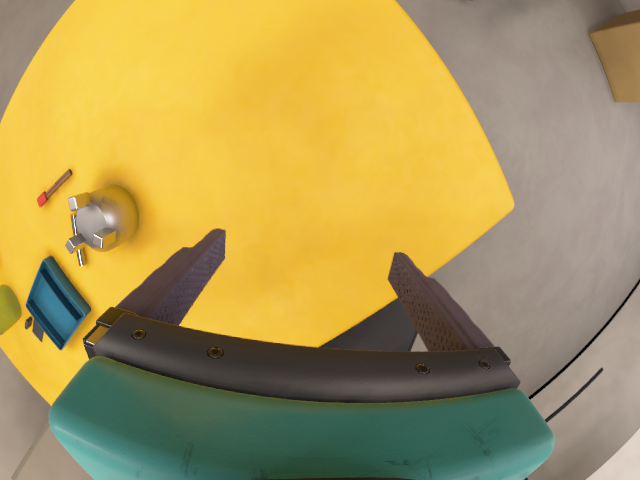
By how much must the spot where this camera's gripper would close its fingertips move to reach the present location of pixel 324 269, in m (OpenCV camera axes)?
(0.015, 0.032, 0.202)

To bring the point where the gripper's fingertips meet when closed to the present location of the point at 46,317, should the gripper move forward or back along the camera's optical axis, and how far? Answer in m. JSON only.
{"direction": "forward", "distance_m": 0.216}

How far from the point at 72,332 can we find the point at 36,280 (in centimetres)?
14.5

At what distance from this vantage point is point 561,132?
109.4cm

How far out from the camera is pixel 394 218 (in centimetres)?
38.9

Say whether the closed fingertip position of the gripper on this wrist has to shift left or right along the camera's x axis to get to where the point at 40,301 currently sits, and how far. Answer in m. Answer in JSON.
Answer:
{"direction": "left", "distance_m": 0.665}

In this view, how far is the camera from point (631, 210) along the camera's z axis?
4.183ft

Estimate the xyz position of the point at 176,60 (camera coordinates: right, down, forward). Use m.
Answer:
(-0.206, -0.257, 0.300)

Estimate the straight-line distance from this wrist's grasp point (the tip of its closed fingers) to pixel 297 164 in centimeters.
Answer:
19.1

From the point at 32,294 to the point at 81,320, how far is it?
0.20 metres

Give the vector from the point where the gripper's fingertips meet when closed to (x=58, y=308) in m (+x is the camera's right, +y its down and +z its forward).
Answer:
(-0.588, 0.144, 0.208)

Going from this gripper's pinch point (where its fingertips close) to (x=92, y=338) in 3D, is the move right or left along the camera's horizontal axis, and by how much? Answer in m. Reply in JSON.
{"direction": "left", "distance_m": 0.068}

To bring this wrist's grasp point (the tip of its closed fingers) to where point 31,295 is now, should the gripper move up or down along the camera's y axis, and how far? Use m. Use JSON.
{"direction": "down", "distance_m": 0.120}

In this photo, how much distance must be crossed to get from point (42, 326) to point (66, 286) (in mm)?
217

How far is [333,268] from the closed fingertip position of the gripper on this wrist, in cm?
20.6

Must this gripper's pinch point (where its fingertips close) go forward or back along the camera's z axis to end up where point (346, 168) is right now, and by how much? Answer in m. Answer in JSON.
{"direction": "forward", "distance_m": 0.157}

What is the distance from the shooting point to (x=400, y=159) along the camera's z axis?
363 millimetres

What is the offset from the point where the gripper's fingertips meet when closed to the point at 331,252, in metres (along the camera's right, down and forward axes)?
(0.025, 0.006, 0.194)

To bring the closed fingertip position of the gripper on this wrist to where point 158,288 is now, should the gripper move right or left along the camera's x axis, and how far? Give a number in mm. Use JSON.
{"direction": "left", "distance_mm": 63}

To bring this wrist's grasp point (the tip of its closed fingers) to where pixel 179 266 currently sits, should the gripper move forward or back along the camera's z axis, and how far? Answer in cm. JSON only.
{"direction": "back", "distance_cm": 7.9}
